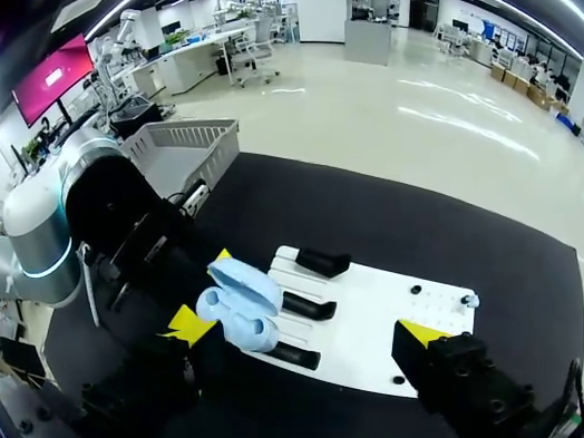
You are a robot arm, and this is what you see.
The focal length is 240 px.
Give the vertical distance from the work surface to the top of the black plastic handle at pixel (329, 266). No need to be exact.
Around 4 cm.
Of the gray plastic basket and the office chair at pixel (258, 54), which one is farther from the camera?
The office chair.
